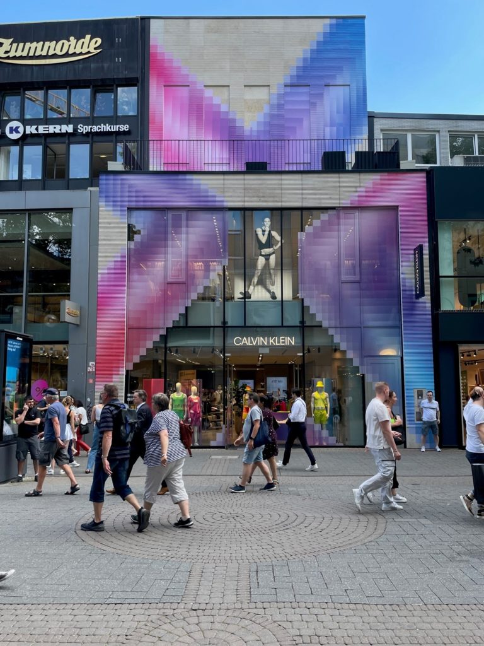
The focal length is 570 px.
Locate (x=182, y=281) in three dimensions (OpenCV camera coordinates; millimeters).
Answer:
(-1874, -1318, 17844)

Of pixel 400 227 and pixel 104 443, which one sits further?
pixel 400 227

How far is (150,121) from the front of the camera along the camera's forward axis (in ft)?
66.0

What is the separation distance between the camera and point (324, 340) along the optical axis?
17578 mm

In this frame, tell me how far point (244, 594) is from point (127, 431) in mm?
2867

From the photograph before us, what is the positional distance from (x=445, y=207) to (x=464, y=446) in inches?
289

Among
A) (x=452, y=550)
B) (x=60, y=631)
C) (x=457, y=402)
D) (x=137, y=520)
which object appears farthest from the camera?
(x=457, y=402)

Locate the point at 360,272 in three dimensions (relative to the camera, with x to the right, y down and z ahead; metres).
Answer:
(3.71, -1.59, 17.83)

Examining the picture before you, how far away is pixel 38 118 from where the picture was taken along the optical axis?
21.3m

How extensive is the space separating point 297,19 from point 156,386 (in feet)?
45.7

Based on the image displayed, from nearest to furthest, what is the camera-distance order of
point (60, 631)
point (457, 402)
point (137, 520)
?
point (60, 631)
point (137, 520)
point (457, 402)

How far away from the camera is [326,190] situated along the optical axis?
18.1m

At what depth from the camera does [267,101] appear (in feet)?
65.5

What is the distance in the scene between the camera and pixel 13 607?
15.2 ft

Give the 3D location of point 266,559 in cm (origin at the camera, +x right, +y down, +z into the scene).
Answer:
(26, 245, 588)

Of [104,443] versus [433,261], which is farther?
[433,261]

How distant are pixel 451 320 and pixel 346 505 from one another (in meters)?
10.2

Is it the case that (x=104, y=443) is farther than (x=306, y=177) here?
No

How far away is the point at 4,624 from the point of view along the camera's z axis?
4.31 m

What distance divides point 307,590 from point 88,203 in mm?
16467

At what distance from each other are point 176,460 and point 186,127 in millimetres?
15372

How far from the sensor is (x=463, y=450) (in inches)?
658

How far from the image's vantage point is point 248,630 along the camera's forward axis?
4.18 metres
